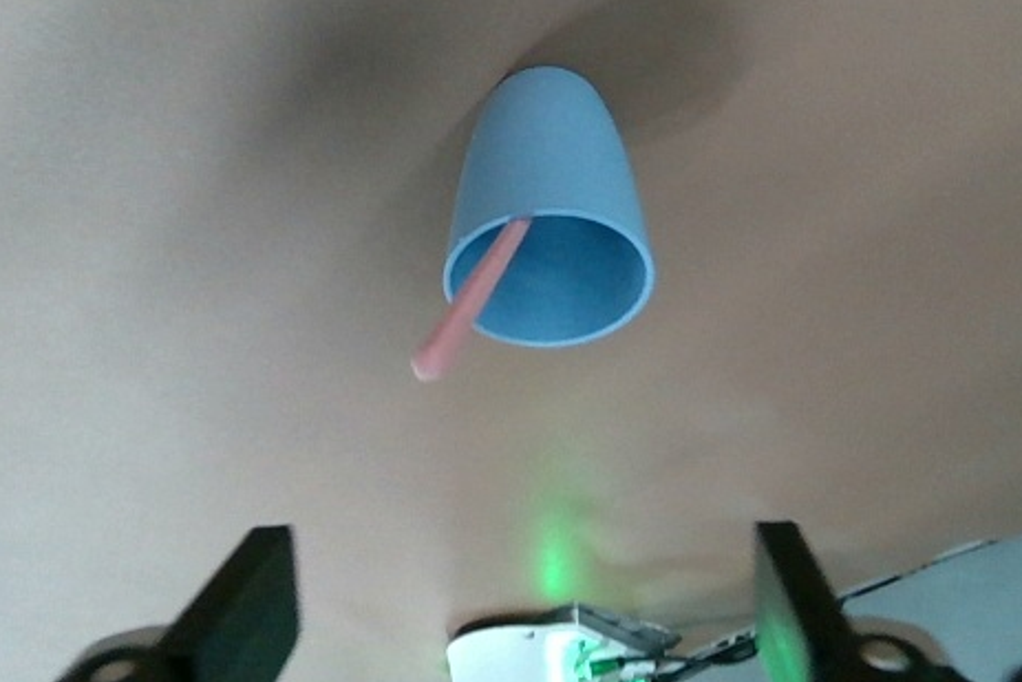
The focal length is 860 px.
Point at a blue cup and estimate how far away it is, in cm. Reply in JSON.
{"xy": [546, 160], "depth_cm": 31.4}
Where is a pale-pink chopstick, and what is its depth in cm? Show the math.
Position in the image: (438, 352)
Opposite edges: (419, 379), (530, 219)
Size in pixels = sqrt((530 - 419)^2 + (379 - 219)^2) = 195 px
Real size ≈ 6.6 cm
Depth = focal length * real size / size in pixels = 860 * 6.6 / 195 = 29.1 cm
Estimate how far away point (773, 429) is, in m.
0.601
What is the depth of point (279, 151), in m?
0.397
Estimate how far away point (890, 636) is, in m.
0.112
